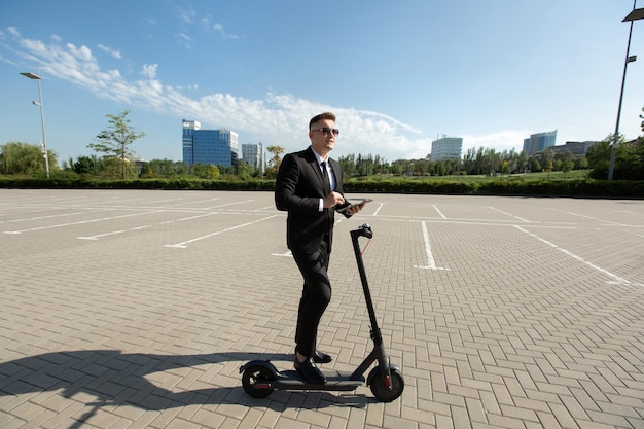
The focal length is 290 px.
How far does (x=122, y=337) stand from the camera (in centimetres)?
315

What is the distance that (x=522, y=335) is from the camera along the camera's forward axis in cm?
327

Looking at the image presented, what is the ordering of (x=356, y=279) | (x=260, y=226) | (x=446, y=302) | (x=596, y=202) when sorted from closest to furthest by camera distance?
(x=446, y=302)
(x=356, y=279)
(x=260, y=226)
(x=596, y=202)

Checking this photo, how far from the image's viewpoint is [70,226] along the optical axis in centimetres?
946

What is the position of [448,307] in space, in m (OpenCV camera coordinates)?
(1.72, 1.26, 4.00)

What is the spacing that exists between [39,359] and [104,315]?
0.91 metres

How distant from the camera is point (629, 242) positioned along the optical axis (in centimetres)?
821

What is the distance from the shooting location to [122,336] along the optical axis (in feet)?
10.4

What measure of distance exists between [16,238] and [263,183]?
23083mm

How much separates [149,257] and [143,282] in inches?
61.8

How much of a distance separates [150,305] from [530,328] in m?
4.78

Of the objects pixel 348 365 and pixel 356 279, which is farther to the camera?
pixel 356 279

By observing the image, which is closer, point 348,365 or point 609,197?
point 348,365

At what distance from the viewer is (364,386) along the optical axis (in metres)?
2.46

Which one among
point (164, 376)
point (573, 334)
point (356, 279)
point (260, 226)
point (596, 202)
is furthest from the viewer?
point (596, 202)

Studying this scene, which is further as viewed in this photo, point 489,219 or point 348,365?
point 489,219

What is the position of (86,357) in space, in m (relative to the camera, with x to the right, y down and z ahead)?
(-2.24, 1.36, 2.79)

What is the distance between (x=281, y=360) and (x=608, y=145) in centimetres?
5106

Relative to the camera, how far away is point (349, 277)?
517 cm

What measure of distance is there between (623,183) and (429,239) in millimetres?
26327

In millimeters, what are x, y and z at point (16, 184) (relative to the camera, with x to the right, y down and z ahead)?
(-32375, -3167, 31078)

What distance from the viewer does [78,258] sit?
19.7ft

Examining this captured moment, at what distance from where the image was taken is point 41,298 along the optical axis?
4.09 meters
